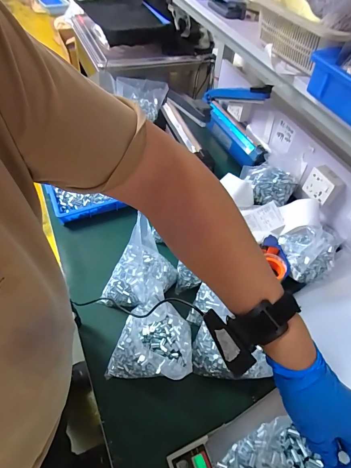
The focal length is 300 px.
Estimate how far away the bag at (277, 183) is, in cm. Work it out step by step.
Endpoints: (239, 175), (302, 175)
True span: about 19.1 cm
Span in pixels = 302 - 239 = 63 px
Depth = focal length * true span / span in pixels = 300 * 19.1 / 63 = 91.0 cm
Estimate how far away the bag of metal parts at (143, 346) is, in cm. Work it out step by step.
Endpoints: (105, 371), (192, 370)
True span: about 18.7 cm
Span in pixels = sqrt((192 - 105)^2 + (371 - 370)^2) = 87 px
Depth = focal length * true span / span in pixels = 300 * 18.7 / 87 = 64.5 cm
